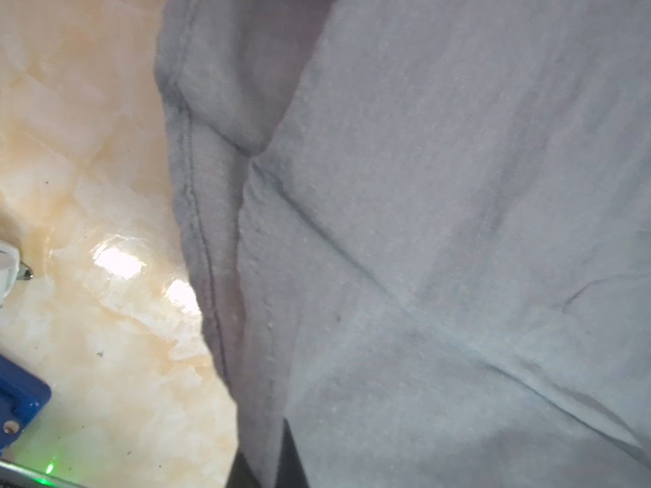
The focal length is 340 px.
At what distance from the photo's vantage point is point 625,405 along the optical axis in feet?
0.721

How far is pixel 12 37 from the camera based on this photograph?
11.1cm

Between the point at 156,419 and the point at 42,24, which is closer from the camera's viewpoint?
the point at 42,24

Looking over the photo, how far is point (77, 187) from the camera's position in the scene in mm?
130

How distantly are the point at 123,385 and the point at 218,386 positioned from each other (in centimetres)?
4.8

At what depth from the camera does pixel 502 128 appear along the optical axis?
144 millimetres

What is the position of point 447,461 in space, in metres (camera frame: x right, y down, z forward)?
(0.053, 0.093, 0.169)

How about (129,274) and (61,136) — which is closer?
(61,136)

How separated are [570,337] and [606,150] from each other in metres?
0.083

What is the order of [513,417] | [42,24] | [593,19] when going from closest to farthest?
[42,24]
[593,19]
[513,417]

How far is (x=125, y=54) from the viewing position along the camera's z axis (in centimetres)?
12.4

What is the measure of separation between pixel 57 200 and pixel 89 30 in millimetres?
66

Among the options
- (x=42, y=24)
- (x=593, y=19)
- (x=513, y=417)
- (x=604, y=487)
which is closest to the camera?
(x=42, y=24)

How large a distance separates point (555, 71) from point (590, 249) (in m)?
0.080

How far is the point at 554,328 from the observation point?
18.7cm

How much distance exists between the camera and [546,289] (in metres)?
0.178

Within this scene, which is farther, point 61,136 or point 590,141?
point 590,141

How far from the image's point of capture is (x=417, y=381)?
6.08 inches

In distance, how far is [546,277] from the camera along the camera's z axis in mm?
176

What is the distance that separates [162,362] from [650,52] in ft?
0.794

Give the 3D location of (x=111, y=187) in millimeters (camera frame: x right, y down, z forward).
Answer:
(-93, -23, 134)

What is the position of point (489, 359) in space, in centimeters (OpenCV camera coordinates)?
(7.3, 5.0, 17.4)
